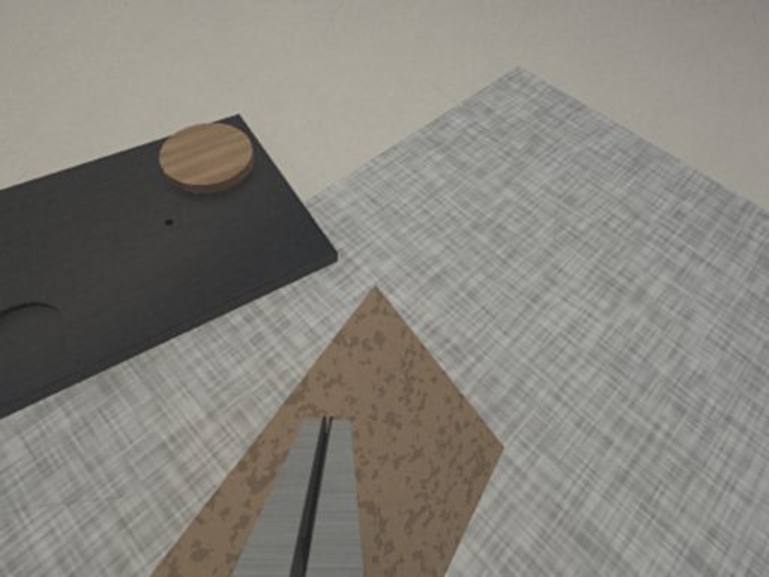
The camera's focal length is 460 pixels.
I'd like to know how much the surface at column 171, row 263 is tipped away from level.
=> 0 degrees
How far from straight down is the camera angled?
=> 32 degrees
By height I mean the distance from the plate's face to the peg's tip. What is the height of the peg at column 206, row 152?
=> 0.7 centimetres
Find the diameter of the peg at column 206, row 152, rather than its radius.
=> 5.3 centimetres
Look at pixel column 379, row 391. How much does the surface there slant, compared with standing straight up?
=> 46 degrees
